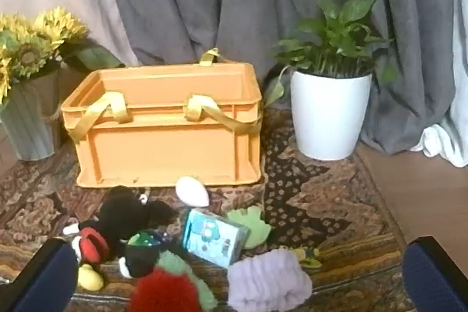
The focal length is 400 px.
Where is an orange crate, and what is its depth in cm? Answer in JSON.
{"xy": [165, 133], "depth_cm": 56.0}
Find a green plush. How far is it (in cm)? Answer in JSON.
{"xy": [251, 222], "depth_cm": 47.6}
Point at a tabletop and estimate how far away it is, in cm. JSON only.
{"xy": [459, 197], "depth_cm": 55.2}
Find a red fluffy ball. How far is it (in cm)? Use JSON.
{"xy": [165, 305], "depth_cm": 34.1}
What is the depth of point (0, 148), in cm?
72.4
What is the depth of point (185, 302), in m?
0.344
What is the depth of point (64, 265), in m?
0.096
